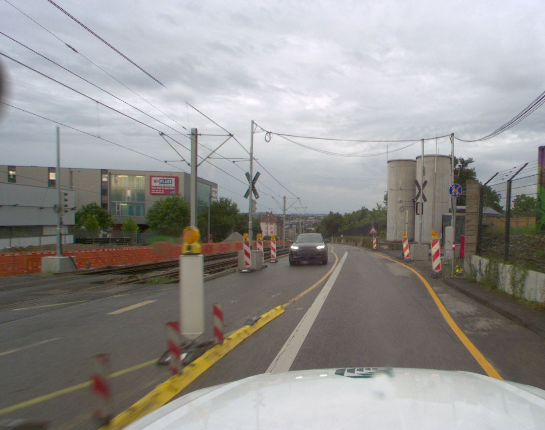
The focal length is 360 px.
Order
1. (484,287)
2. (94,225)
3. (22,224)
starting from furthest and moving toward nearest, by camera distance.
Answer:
(94,225) → (22,224) → (484,287)

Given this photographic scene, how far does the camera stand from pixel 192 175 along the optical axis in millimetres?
21072

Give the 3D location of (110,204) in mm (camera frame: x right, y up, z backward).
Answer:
(-32903, 1936, -87584)

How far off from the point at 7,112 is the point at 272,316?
491cm

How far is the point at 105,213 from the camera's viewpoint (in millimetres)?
74290

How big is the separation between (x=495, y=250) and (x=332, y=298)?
483 cm

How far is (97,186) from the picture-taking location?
289 feet

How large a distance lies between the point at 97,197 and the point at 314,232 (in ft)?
255

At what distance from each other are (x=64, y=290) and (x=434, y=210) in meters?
27.5

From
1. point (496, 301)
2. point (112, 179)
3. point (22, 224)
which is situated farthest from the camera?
point (112, 179)

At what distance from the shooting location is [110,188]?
8799 centimetres

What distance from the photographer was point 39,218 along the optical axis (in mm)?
49173

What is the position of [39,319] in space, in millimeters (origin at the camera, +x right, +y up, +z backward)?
(-4142, -1948, -7805)

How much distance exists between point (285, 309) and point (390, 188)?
29896mm

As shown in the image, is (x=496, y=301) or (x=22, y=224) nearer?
(x=496, y=301)

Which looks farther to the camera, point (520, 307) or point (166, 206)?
point (166, 206)

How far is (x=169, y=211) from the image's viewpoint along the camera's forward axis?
67757 millimetres

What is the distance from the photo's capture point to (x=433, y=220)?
30.0 metres

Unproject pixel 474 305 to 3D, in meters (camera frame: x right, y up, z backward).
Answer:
(4.13, -1.84, -6.50)

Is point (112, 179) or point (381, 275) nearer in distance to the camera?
point (381, 275)

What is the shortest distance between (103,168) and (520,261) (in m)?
90.5

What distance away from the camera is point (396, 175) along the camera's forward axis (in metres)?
33.8

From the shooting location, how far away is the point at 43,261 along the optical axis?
18.9m
